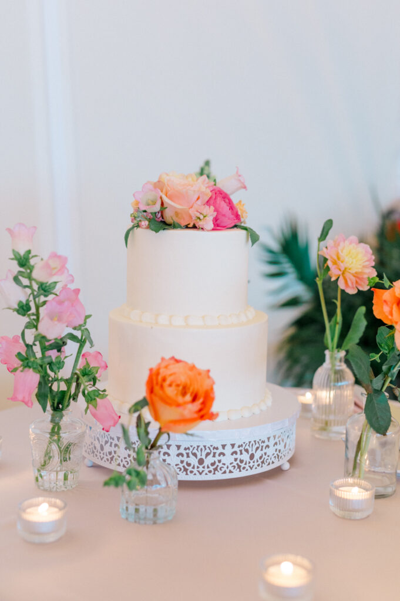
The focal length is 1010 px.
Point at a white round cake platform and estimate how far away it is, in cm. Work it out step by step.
Pixel: (212, 443)
Edge pixels: (86, 455), (295, 435)
Size in the image = √((295 - 86)² + (455 - 435)²) = 210 px
Physical size ≈ 28.3 cm
Depth = focal length · physical size / size in the image = 1010 · 28.3 / 210 = 136.1 cm
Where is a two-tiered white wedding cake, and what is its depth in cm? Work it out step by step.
Pixel: (191, 318)
Edge pixels: (160, 231), (225, 419)
Size in the image = √((225 - 160)² + (419 - 231)²) = 199 px
Physical size ≈ 27.6 cm
Depth = focal length · physical size / size in the image = 1010 · 27.6 / 199 = 140.1 cm
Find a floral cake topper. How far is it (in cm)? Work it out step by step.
Pixel: (190, 203)
Edge pixels: (132, 205), (242, 202)
Size in the image = √((242 - 132)² + (205 - 202)²) = 110 px
Physical size ≈ 15.0 cm
Depth = focal length · physical size / size in the image = 1010 · 15.0 / 110 = 137.7 cm
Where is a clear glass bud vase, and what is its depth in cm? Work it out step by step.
Pixel: (332, 397)
Edge pixels: (328, 438), (336, 351)
Size in the image = √((336 - 328)² + (438 - 351)²) = 87 px
Physical size ≈ 13.6 cm
Depth = focal length · physical size / size in the image = 1010 · 13.6 / 87 = 157.9 cm
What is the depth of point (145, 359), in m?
1.39
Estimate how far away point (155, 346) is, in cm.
137.7
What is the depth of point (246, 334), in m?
1.40
